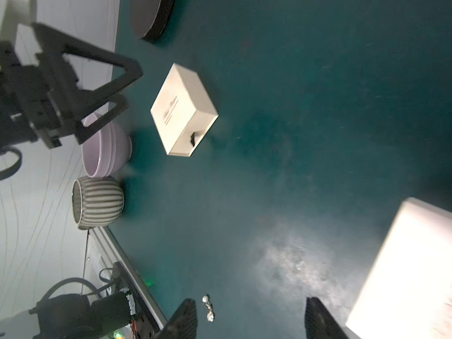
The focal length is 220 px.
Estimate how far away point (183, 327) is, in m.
0.084
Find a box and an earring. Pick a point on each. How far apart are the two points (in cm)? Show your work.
Box: pixel (184, 112), depth ≈ 28.0 cm
Earring: pixel (206, 298), depth ≈ 30.3 cm
Offset in the image plane ≈ 23.2 cm
Depth offset = 30.3 − 28.0 = 2.3 cm
Total distance = √(offset in the image plane² + depth offset²) = √(23.2² + 2.3²) = 23.3 cm
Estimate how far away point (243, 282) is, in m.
0.262
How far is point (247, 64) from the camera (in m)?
0.259
